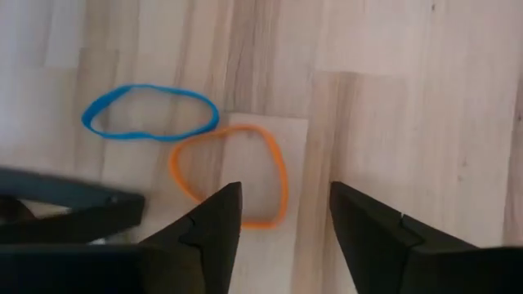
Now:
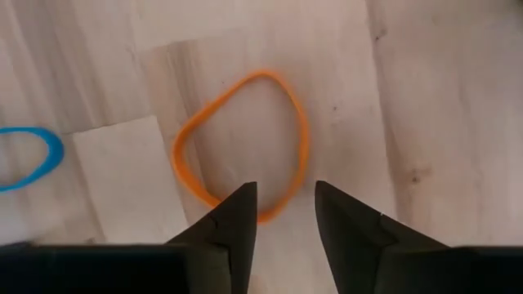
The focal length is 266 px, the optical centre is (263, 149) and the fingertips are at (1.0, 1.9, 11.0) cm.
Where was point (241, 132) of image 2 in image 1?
[376, 160]
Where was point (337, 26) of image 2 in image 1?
[485, 97]
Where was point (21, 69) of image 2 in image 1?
[216, 50]
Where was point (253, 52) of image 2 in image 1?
[410, 100]
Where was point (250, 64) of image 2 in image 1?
[404, 108]
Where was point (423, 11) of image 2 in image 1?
out of view
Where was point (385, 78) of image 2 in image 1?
[517, 154]
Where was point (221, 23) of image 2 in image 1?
[390, 69]
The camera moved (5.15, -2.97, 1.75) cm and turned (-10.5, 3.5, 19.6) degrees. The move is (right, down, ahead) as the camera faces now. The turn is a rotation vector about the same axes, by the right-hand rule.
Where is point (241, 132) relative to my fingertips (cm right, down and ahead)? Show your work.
Match in image 1: (376, 160)
Lens distortion: small
Corrected for the turn = (376, 160) rotated by (10.5, -3.5, -19.6) degrees = (349, 76)
Disparity in x = 349 − 241 = 108 px
Pixels from centre = 349 − 263 = 86 px
Depth = (focal length × move right − pixels from centre × move ahead) ÷ disparity = (266 × 5.15 − 86 × 1.75) ÷ 108 = (1369.9 − 150.5) ÷ 108 = 1219.4 ÷ 108 = 11.3 cm
Right of the camera = (x − centre x) × depth ÷ focal length = (241 − 263) × 11.3 ÷ 266 = -0.9 cm
Down from the camera = (y − centre y) × depth ÷ focal length = (132 − 149) × 11.3 ÷ 266 = -0.7 cm
Offset = (right, down, depth) − fingertips = (-0.9, -0.7, 11.3) − (1.0, 1.9, 11.0) = (-1.9, -2.6, 0.3) cm
Would the fingertips close on that exact spot? no
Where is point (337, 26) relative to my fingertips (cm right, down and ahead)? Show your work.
Match in image 1: (485, 97)
Lens distortion: small
Corrected for the turn = (485, 97) rotated by (10.5, -3.5, -19.6) degrees = (436, -25)
Disparity in x = 436 − 337 = 99 px
Pixels from centre = 436 − 263 = 173 px
Depth = (focal length × move right − pixels from centre × move ahead) ÷ disparity = (266 × 5.15 − 173 × 1.75) ÷ 99 = (1369.9 − 302.75) ÷ 99 = 1067.15 ÷ 99 = 10.8 cm
Right of the camera = (x − centre x) × depth ÷ focal length = (337 − 263) × 10.8 ÷ 266 = 3.0 cm
Down from the camera = (y − centre y) × depth ÷ focal length = (26 − 149) × 10.8 ÷ 266 = -5.0 cm
Offset = (right, down, depth) − fingertips = (3.0, -5.0, 10.8) − (1.0, 1.9, 11.0) = (2.0, -6.9, -0.2) cm
Would the fingertips close on that exact spot? no
